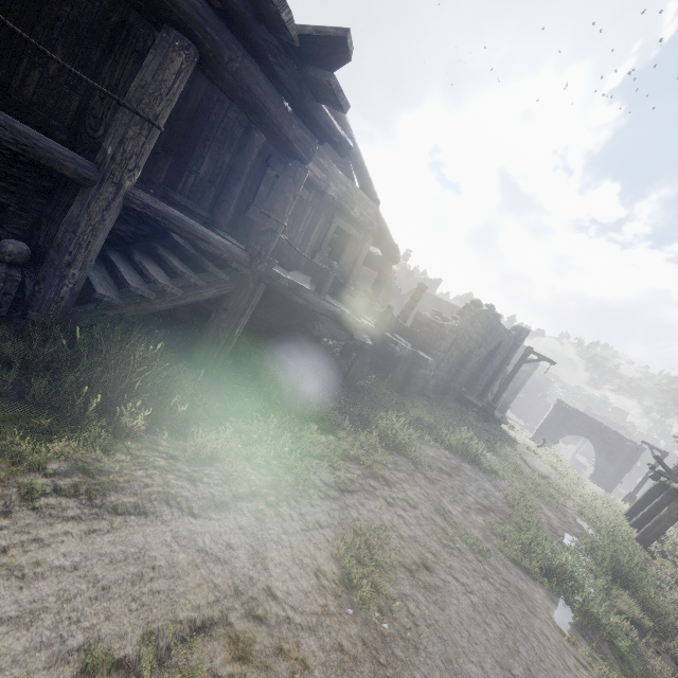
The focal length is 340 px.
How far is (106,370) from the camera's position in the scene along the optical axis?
3900 millimetres

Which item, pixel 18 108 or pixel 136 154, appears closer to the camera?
pixel 136 154

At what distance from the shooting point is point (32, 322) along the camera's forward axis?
3900 mm

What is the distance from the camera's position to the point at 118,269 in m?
5.04

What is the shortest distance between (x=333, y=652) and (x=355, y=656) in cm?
20

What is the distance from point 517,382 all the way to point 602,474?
10.6 m

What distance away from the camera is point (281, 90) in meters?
5.67

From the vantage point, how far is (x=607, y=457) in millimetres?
31609

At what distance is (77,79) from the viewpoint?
505cm

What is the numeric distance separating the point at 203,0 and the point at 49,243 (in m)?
4.29

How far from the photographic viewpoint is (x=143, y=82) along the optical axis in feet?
12.8

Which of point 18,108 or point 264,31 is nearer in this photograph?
point 264,31

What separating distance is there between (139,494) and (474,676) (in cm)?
331

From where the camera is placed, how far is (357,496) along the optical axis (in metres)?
4.61

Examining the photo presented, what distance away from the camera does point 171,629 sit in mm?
2057

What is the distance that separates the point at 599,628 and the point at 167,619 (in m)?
6.15

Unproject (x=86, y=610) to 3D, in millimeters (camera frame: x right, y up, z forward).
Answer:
(-1452, -1562, 1948)

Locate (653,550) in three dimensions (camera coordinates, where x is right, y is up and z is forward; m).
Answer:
(11.16, -7.51, 12.05)

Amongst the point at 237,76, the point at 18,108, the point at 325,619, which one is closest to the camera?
the point at 325,619

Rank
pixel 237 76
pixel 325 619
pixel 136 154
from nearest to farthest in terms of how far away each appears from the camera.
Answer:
pixel 325 619, pixel 136 154, pixel 237 76

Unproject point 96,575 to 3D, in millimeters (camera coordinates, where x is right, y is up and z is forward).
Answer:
(-1516, -1483, 2123)

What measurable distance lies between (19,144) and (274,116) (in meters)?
3.08

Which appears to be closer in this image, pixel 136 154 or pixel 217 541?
pixel 217 541
